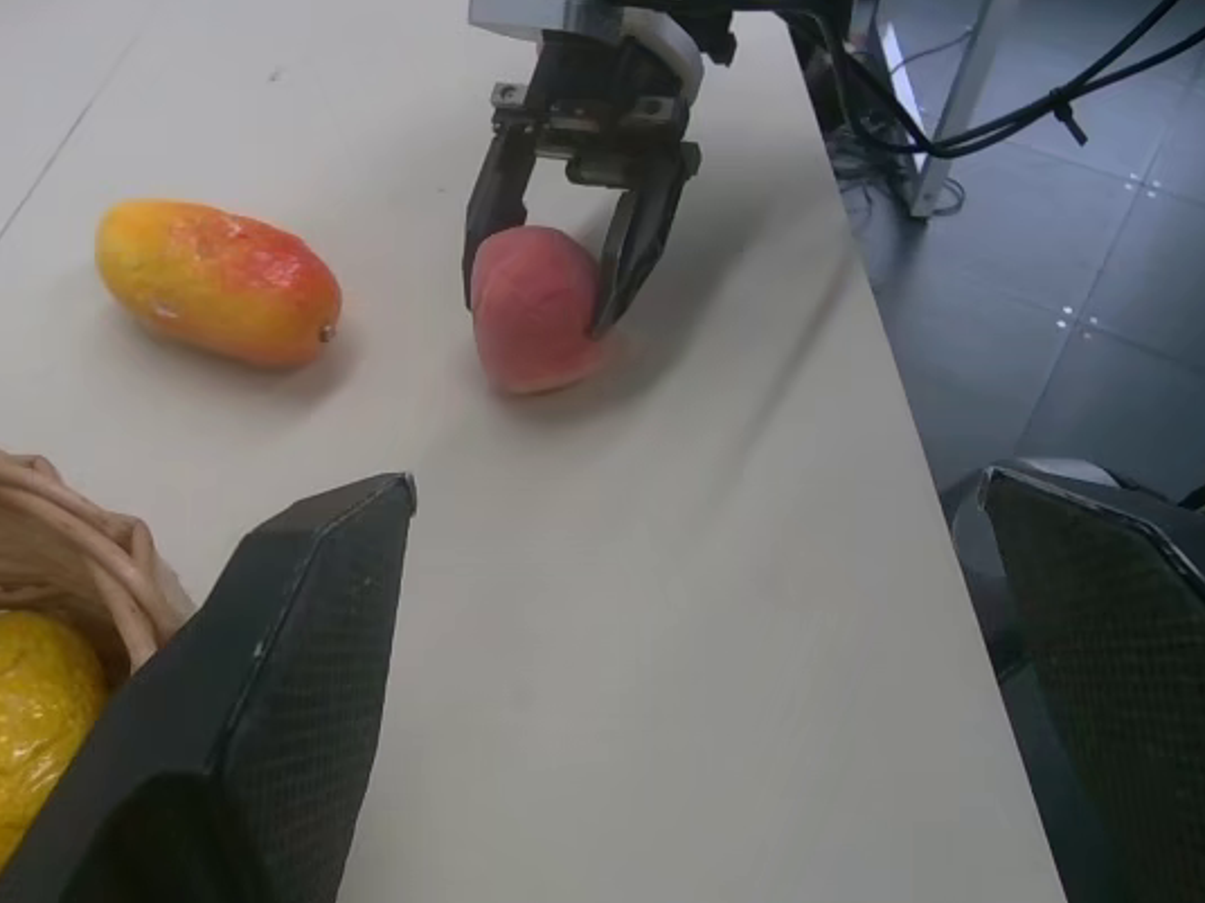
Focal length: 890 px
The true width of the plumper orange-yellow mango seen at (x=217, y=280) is 0.053 metres.
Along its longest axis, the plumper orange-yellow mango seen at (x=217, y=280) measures 0.097 metres.
